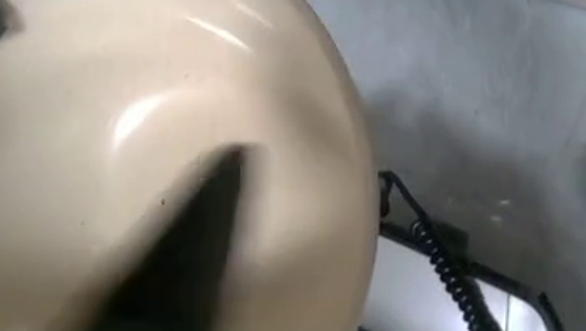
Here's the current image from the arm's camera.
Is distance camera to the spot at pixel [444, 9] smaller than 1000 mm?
Yep
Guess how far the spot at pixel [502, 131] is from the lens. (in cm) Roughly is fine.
69 cm
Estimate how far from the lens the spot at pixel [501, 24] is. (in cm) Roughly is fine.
69 cm
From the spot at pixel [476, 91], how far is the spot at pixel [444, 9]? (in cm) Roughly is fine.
12 cm
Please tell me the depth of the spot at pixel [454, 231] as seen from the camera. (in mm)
698 mm
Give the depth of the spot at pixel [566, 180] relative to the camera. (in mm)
651 mm
